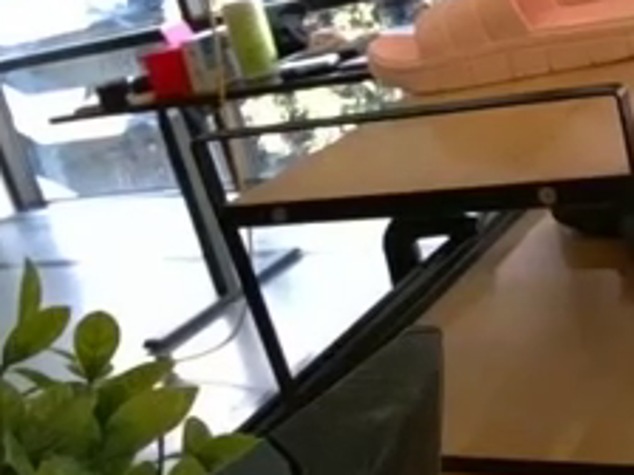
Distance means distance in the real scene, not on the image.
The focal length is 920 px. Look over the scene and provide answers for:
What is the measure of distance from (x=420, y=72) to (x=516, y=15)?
7.3 cm

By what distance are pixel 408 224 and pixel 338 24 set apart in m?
2.651

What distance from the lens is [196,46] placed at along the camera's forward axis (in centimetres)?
260.2

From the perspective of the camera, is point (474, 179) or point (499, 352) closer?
point (474, 179)

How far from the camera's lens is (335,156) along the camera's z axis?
461 mm

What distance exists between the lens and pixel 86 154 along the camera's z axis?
4.230 m

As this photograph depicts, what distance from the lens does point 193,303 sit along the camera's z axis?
3.020m

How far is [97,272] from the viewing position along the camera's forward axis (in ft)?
11.821

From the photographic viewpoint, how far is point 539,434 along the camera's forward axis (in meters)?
0.451

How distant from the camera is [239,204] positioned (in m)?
0.448

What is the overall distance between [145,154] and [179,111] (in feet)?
4.069

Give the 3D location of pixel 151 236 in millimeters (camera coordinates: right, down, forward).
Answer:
(-637, -9, 3848)

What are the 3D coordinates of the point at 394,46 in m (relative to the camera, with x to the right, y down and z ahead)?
(0.052, -0.126, 0.601)

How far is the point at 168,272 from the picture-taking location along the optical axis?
3417 mm

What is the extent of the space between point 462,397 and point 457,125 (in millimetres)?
161

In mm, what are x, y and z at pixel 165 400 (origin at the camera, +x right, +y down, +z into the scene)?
(-49, 55, 325)

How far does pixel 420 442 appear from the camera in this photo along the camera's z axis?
84 mm

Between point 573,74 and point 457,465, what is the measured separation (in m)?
0.239

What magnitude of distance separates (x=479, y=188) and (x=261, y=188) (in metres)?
0.126
